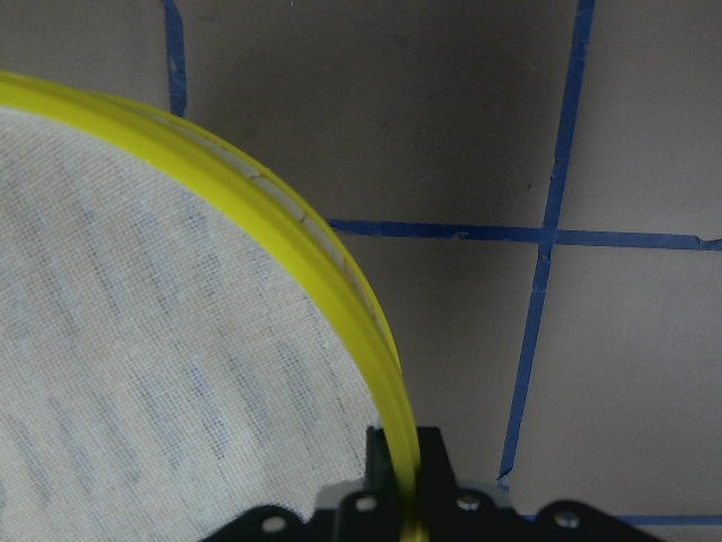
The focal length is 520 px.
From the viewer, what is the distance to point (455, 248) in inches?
13.61

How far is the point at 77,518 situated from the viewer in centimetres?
18.4

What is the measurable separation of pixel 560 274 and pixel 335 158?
0.170 metres

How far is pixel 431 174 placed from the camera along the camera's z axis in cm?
32.9

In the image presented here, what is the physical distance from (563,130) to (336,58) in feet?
0.478

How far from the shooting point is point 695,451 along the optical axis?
16.03 inches

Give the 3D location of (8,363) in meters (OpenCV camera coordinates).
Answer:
(-0.119, 0.032, 0.172)

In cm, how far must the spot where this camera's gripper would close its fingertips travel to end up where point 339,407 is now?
2.6

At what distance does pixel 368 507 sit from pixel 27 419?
0.134m

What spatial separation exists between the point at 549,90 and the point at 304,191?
16.2cm

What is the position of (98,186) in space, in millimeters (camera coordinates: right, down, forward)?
(-79, -24, 152)

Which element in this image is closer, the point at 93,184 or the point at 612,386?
the point at 93,184

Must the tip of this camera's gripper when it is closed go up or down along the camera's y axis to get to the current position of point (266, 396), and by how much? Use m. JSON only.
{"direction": "up", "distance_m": 0.019}

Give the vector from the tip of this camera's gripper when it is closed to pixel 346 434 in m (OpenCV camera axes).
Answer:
(-0.017, -0.009, 0.001)

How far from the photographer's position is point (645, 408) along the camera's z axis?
0.392 m

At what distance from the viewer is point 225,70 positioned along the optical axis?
305 millimetres

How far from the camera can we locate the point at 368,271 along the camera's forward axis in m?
0.349

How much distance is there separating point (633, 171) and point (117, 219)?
30.6 cm

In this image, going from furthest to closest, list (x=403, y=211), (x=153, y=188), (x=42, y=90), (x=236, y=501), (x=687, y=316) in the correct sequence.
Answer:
(x=687, y=316), (x=403, y=211), (x=236, y=501), (x=153, y=188), (x=42, y=90)

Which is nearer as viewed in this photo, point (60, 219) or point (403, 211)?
point (60, 219)

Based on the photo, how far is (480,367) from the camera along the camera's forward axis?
1.232ft

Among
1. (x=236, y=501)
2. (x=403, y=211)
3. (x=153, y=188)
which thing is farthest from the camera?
(x=403, y=211)

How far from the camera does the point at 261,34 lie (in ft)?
0.983

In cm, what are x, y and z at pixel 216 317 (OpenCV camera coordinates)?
(-4.7, 1.6, 16.1)

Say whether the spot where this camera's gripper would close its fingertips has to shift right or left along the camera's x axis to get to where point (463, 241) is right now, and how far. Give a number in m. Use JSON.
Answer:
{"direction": "right", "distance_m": 0.052}

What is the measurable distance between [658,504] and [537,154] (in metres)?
0.310

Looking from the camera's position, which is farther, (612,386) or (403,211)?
(612,386)
